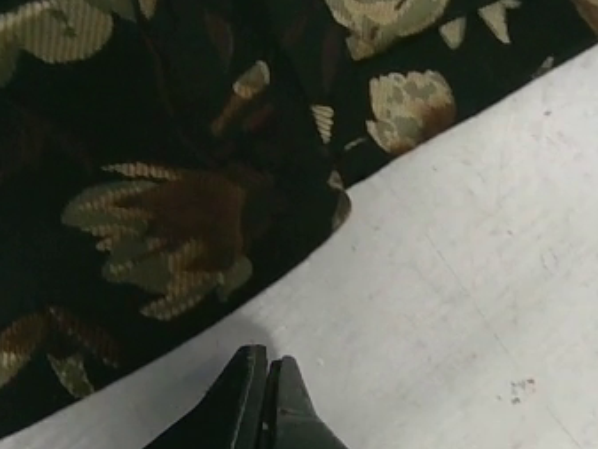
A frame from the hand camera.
Query: What's the distance between the spot at 332,315 and the spot at 297,297? Use centimetres.
Result: Somewhere around 1.0 cm.
Query: What's the distance between the spot at 384,226 and the spot at 361,212? Use centimetres.
Result: Somewhere around 0.7 cm.
Query: What's the distance between the spot at 144,132 and the spot at 71,212? Use centimetres.
Result: Somewhere around 1.5 cm.
Query: Out of the spot at 228,446 and the spot at 297,297, which one is the farther away?
Result: the spot at 297,297
Query: Which is the more faraway one, the spot at 144,132 or the spot at 361,212?
Result: The spot at 361,212 sits farther back.
Query: how far away is the spot at 332,315 from the camera in this shot
Use centimetres.
Result: Depth: 15.8 cm.
Query: how much further is the spot at 384,226 than the spot at 71,212 from the cam
Use centimetres.
Result: I'd say 6.1 cm.
